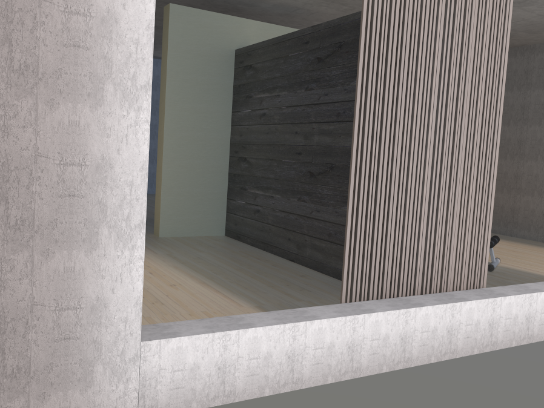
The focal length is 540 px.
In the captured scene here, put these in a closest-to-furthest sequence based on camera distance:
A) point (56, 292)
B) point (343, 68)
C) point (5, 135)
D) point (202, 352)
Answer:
point (5, 135), point (56, 292), point (202, 352), point (343, 68)

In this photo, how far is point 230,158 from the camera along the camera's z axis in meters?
6.19

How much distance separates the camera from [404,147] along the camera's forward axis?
9.31 ft

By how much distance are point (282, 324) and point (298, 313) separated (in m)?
0.19

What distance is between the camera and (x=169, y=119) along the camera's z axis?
5.83m

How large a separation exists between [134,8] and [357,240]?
1.54 metres

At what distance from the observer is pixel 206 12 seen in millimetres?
5889

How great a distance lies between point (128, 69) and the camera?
1880mm

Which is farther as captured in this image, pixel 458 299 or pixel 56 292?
pixel 458 299

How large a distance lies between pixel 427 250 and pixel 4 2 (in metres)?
2.34

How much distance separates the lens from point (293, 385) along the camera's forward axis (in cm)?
240

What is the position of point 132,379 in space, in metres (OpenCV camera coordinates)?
(-0.52, 0.66, 2.02)

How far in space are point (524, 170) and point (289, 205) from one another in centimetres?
435

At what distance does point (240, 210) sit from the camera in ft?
19.6

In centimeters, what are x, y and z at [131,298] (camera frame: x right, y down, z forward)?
(-52, 35, 198)

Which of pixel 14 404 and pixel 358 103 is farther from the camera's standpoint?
pixel 358 103

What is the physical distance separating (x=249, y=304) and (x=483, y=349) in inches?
56.7

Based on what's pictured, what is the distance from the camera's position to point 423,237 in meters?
2.99

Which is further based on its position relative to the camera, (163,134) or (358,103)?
(163,134)

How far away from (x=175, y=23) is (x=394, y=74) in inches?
143

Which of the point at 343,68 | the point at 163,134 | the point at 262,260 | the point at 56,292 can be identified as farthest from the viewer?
the point at 163,134

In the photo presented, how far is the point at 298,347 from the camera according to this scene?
93.9 inches

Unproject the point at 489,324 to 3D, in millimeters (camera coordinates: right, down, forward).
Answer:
(1230, 679, 3028)
